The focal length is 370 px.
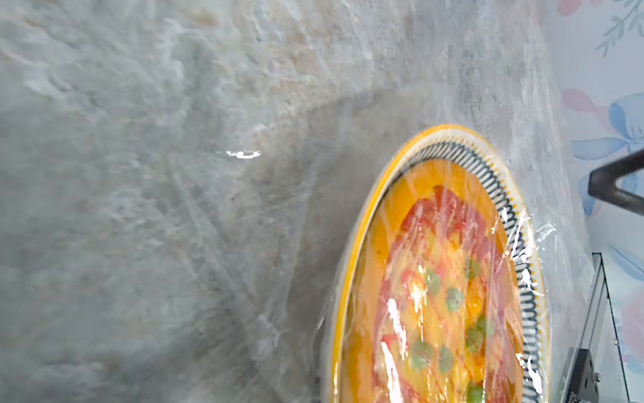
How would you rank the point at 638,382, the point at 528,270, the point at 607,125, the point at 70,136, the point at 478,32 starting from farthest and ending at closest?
the point at 638,382 > the point at 607,125 > the point at 478,32 > the point at 528,270 > the point at 70,136

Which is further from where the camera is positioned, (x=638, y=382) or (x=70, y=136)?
(x=638, y=382)

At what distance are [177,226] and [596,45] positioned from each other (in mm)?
603

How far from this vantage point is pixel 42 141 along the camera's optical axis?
9.7cm

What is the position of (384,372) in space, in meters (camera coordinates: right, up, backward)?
(0.024, -0.061, -0.138)

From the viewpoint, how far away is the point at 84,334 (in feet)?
0.319

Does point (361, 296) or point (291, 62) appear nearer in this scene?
point (361, 296)

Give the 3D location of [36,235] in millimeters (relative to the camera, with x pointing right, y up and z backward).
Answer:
(-67, -8, -93)

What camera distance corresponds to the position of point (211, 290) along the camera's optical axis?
0.396 ft

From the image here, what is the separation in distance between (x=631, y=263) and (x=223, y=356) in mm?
669

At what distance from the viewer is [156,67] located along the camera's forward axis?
0.117 m

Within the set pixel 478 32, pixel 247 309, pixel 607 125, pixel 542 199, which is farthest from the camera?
pixel 607 125

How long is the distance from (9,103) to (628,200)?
290mm

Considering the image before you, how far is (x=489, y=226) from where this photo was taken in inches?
8.20

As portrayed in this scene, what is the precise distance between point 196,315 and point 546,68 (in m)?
0.493

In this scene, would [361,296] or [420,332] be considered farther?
[420,332]

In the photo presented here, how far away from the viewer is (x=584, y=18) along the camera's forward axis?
49.0 centimetres

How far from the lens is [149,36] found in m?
0.117

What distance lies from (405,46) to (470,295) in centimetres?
13.8

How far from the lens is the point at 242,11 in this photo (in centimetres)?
14.1

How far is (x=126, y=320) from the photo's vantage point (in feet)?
0.340

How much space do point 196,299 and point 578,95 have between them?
606 millimetres

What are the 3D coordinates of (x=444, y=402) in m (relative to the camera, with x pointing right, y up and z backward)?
(0.056, -0.085, -0.161)
